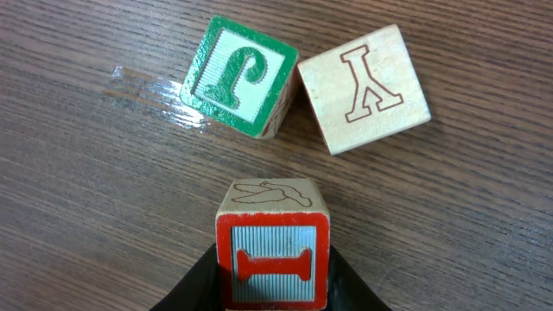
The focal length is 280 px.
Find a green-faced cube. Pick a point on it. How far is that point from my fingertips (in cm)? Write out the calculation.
Where the fingertips would meet: at (273, 257), depth ≈ 9.5 cm
Green-faced cube: at (240, 81), depth ≈ 8.6 cm
Ahead = object depth - fingertip depth = 8.6 - 9.5 = -0.9 cm
Right of the fingertips ≈ -1.0 cm
Down from the fingertips ≈ -5.7 cm
Straight-line distance = √(ahead² + right² + down²) = √((-0.9)² + (-1.0)² + (-5.7)²) = 5.9 cm
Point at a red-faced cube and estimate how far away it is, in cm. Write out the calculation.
Position in the image: (273, 218)
Edges: (217, 244), (329, 244)
Span in the image = 329 - 217 = 112 px
Real span ≈ 2.9 cm
Distance = focal length × real span / span in the image = 280 × 2.9 / 112 = 7.2 cm
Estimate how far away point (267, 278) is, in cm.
7.3
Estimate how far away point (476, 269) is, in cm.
10.7
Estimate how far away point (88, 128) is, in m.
0.128
